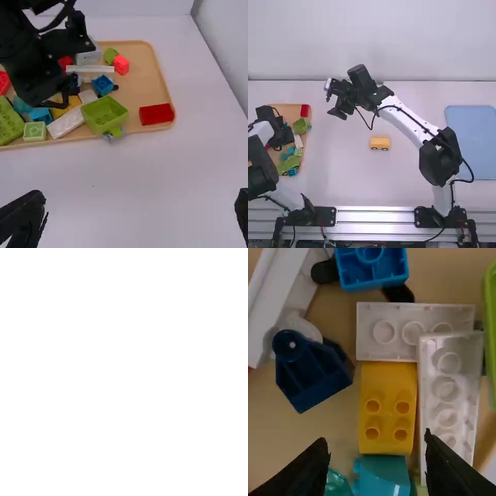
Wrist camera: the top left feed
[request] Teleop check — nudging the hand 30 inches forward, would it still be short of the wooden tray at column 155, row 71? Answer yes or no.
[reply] No
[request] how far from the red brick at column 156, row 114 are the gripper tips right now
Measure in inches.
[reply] 12.2 inches
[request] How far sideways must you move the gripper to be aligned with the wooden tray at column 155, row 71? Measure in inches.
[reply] Right 1.4 inches
